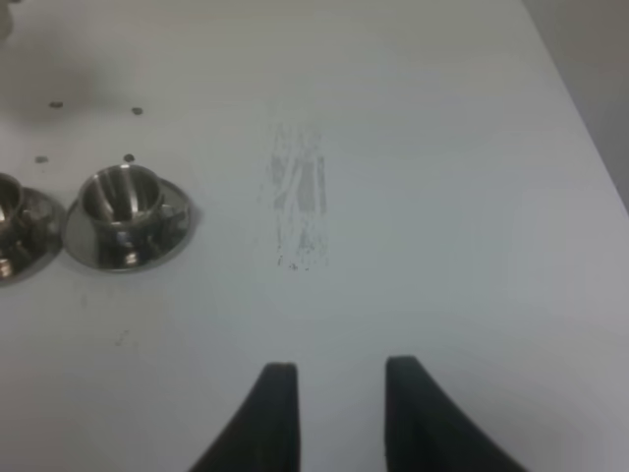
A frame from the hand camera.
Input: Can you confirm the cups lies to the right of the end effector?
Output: No
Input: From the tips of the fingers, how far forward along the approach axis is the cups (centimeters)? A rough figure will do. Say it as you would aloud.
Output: Thirty-two centimetres
